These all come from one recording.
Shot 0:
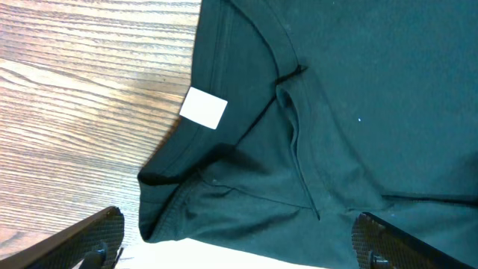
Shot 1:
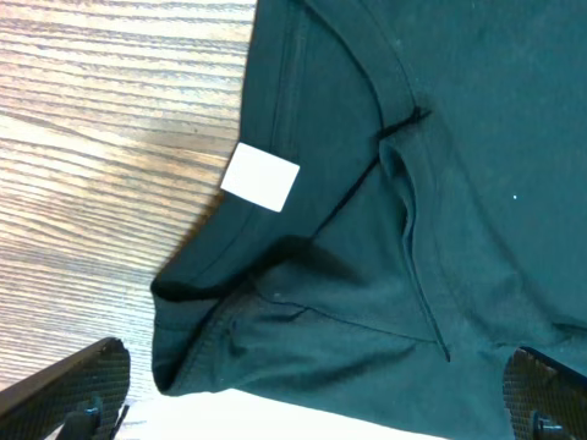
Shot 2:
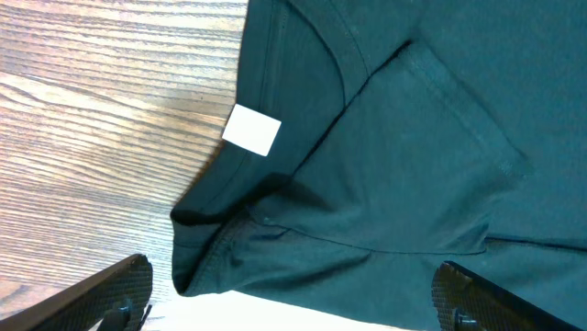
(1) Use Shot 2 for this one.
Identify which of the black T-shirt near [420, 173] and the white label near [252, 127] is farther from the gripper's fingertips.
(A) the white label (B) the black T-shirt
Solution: (B) the black T-shirt
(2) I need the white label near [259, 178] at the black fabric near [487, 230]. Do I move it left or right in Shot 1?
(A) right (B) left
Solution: (A) right
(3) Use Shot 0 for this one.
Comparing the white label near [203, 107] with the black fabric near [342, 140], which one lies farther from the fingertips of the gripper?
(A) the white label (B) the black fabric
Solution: (B) the black fabric
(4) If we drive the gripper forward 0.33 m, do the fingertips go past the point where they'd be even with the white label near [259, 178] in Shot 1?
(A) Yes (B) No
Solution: (A) Yes
